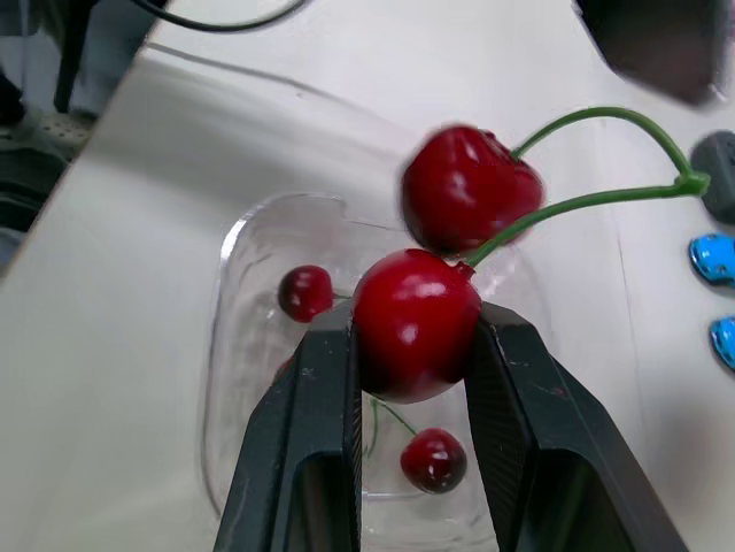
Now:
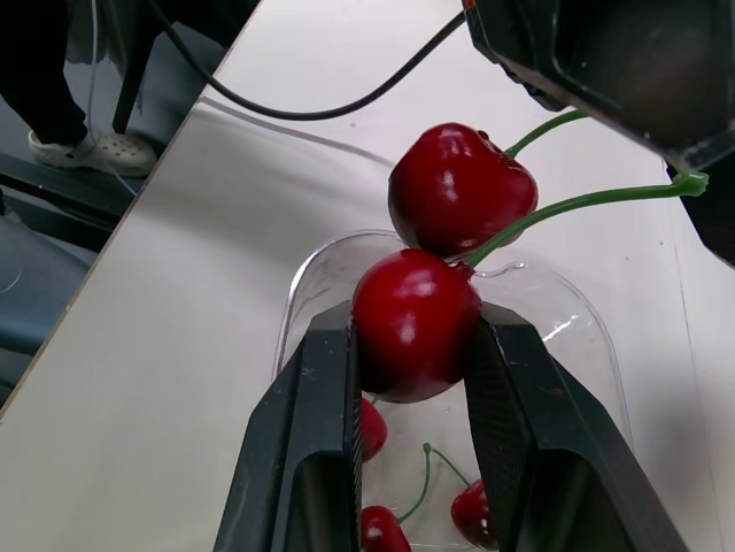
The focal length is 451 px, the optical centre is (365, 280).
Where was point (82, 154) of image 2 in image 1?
[21, 136]
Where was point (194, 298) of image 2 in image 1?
[132, 268]
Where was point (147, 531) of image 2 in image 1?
[92, 501]
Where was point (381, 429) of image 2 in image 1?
hidden
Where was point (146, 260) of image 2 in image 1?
[78, 232]
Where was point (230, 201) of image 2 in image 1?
[166, 169]
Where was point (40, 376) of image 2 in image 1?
out of view
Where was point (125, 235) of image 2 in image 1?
[54, 207]
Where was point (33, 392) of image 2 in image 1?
out of view
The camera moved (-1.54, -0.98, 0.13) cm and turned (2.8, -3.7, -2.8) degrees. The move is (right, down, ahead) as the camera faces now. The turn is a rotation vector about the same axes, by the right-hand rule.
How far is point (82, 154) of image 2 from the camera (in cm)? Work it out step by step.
Same point in image 1: (21, 136)
Lens distortion: small
With the camera's turn undone = (21, 136) rotated by (-2.8, 3.7, 2.8) degrees = (76, 151)
Shift in x = 76 - 82 = -6 px, too small to triangulate
Estimated depth ≈ 107.6 cm
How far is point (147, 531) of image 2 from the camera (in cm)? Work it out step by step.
Same point in image 1: (92, 501)
Lens distortion: small
With the camera's turn undone = (92, 501) rotated by (-2.8, 3.7, 2.8) degrees = (114, 507)
Shift in x = 114 - 147 = -33 px
Pixels from centre = 114 - 365 = -251 px
Depth = (focal length · move right - pixels from centre · move ahead) / shift = (451 · (-1.54) - (-251) · 0.13) / (-33) = (-694.54 - (-32.63)) / (-33) = -661.91 / (-33) = 20.1 cm
